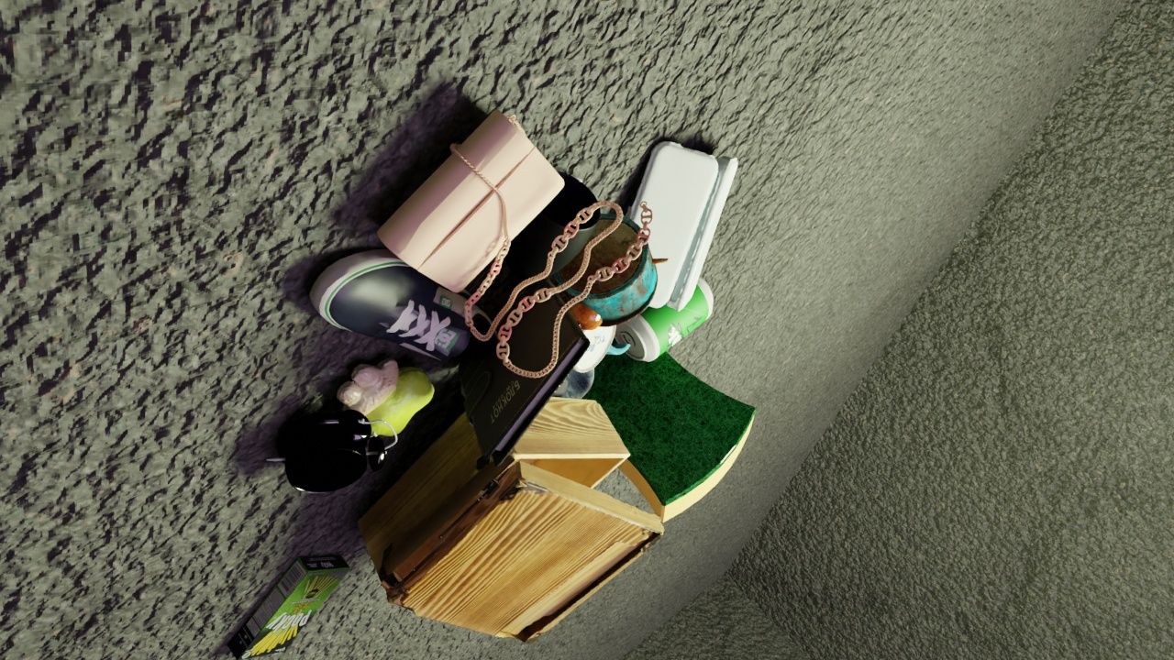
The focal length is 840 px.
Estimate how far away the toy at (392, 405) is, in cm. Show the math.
Opposite edges: (428, 376), (372, 433)
True size across the view ≈ 8.5 cm
Apparent size = √((428 - 372)² + (433 - 376)²) = 80 px
Depth = focal length × true size / apparent size = 840 × 8.5 / 80 = 89.2 cm
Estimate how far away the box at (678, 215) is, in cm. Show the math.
Opposite edges: (702, 152), (649, 306)
True size across the view ≈ 20.6 cm
Apparent size = √((702 - 649)² + (306 - 152)²) = 163 px
Depth = focal length × true size / apparent size = 840 × 20.6 / 163 = 106.2 cm
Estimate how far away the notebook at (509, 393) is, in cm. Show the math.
Opposite edges: (569, 294), (470, 423)
True size across the view ≈ 17.3 cm
Apparent size = √((569 - 470)² + (423 - 294)²) = 163 px
Depth = focal length × true size / apparent size = 840 × 17.3 / 163 = 89.2 cm
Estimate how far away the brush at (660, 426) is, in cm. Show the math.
Opposite edges: (595, 370), (736, 459)
True size across the view ≈ 24.1 cm
Apparent size = √((736 - 595)² + (459 - 370)²) = 167 px
Depth = focal length × true size / apparent size = 840 × 24.1 / 167 = 121.2 cm
